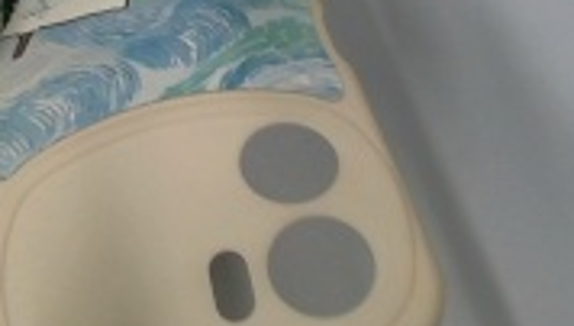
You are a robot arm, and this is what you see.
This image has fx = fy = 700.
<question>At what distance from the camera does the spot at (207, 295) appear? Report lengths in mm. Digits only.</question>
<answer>120</answer>
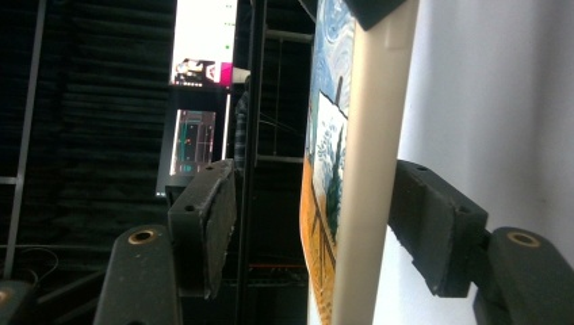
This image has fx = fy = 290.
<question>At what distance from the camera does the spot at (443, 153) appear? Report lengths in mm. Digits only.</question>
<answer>169</answer>
